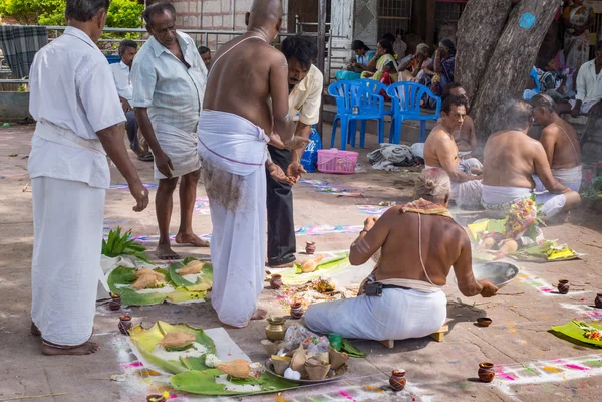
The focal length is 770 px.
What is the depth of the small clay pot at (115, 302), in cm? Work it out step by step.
Opposite edges: (114, 293), (114, 310)
Real size ~ 11.4 cm
Size in the image = 310 - 293 = 17 px
Distance from the camera = focal length * real size / size in the image = 770 * 11.4 / 17 = 516.4 cm
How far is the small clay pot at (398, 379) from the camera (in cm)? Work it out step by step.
Opposite edges: (397, 368), (397, 390)
Real size ~ 11.6 cm
Size in the image = 390 - 368 = 22 px
Distance from the camera = focal length * real size / size in the image = 770 * 11.6 / 22 = 406.0 cm
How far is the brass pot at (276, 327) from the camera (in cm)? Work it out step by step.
Opposite edges: (274, 316), (274, 341)
Real size ~ 14.7 cm
Size in the image = 341 - 316 = 25 px
Distance from the camera = focal length * real size / size in the image = 770 * 14.7 / 25 = 452.8 cm
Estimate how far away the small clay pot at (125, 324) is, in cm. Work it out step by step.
Opposite edges: (125, 314), (125, 334)
Real size ~ 12.1 cm
Size in the image = 334 - 314 = 20 px
Distance from the camera = focal length * real size / size in the image = 770 * 12.1 / 20 = 465.9 cm
